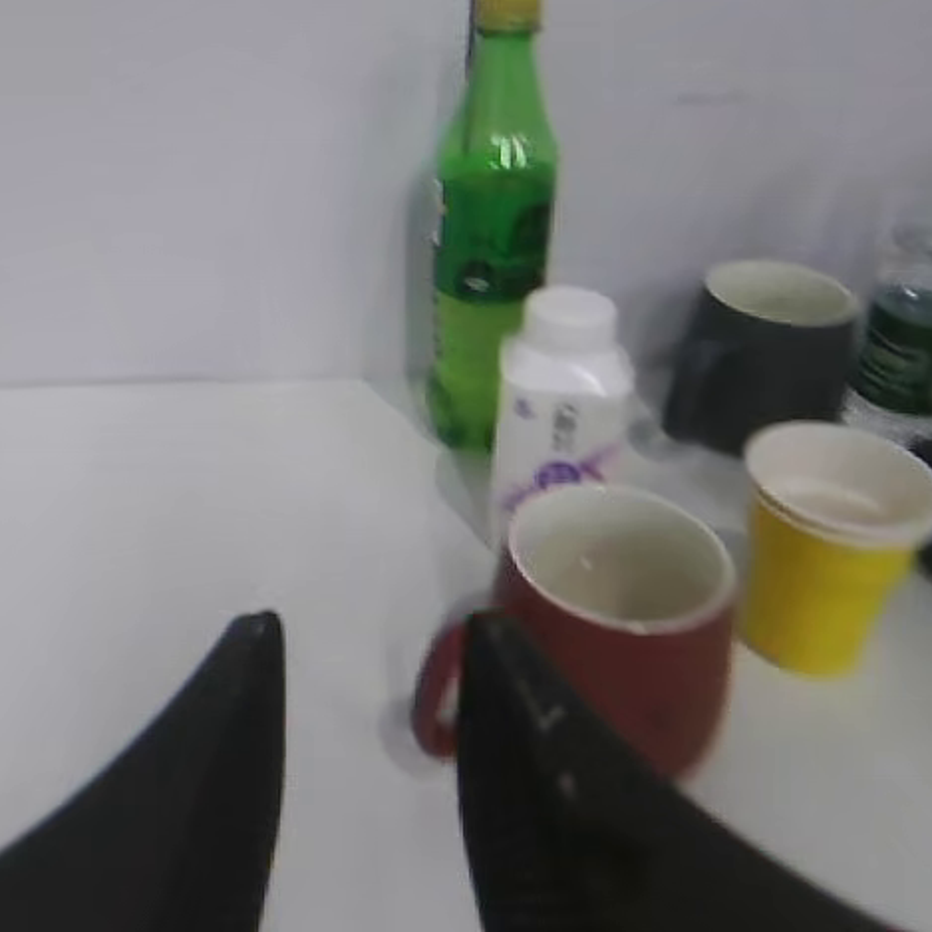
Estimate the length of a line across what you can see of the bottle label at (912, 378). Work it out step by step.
Physical span ≈ 4.8 cm
Opposite edges: (904, 414), (925, 325)
Span in pixels = sqrt((925 - 904)^2 + (414 - 325)^2) = 91 px
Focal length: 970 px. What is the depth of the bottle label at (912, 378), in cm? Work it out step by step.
Distance = focal length * physical span / span in pixels = 970 * 4.8 / 91 = 51.2 cm
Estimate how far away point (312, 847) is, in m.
0.334
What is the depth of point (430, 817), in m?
0.346
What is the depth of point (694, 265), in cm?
61.8
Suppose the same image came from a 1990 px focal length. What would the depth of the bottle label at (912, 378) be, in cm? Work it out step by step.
Distance = focal length * physical span / span in pixels = 1990 * 4.8 / 91 = 105.0 cm
